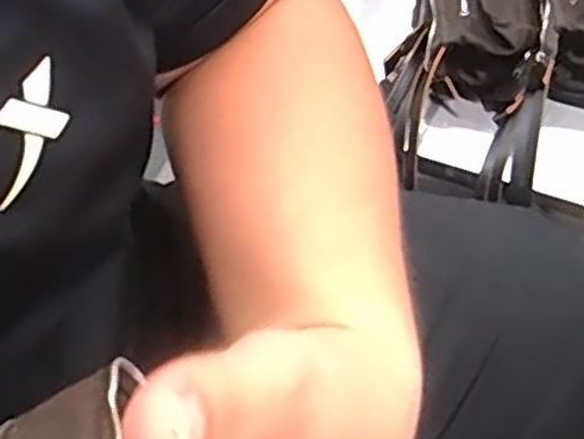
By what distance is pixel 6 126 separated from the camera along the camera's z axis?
23.2cm

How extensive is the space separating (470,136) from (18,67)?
568 millimetres

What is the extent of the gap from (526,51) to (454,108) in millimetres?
88

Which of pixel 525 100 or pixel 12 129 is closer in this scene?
pixel 12 129

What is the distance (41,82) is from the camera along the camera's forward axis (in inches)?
9.37

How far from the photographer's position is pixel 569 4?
70.2 centimetres

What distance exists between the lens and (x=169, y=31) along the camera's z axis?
30.4 centimetres

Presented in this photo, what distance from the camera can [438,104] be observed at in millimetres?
744

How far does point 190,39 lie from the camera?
0.32m

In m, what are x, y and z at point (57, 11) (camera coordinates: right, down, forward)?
(-0.068, -0.062, 0.232)

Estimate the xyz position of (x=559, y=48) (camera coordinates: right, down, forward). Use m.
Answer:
(0.255, -0.163, 0.696)

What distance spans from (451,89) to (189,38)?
0.46m

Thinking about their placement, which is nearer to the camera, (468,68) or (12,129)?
(12,129)

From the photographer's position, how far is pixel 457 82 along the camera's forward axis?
73.5 centimetres

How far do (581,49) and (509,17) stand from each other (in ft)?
0.25

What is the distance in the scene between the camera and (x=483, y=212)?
58.2 cm

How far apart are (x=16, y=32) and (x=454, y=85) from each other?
569mm

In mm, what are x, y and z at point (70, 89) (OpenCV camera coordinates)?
(-68, -41, 248)

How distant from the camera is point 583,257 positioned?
0.56 m

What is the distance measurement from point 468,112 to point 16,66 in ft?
1.86
